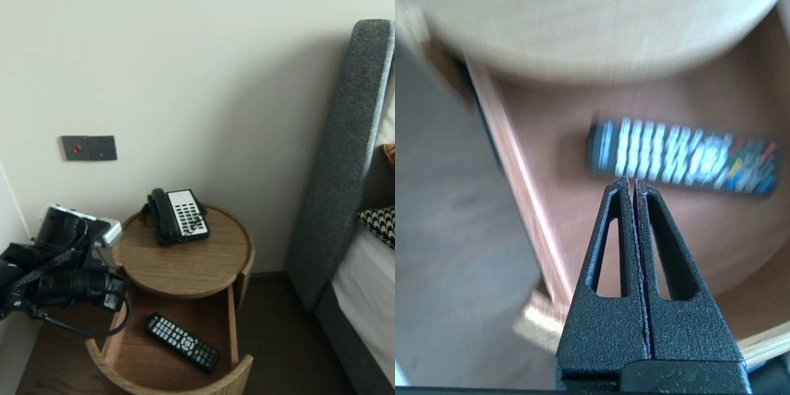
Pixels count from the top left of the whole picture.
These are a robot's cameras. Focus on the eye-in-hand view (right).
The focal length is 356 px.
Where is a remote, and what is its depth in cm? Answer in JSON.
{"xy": [685, 159], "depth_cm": 33.5}
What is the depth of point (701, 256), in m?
0.35
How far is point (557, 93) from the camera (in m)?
0.34
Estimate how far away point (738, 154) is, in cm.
33.8
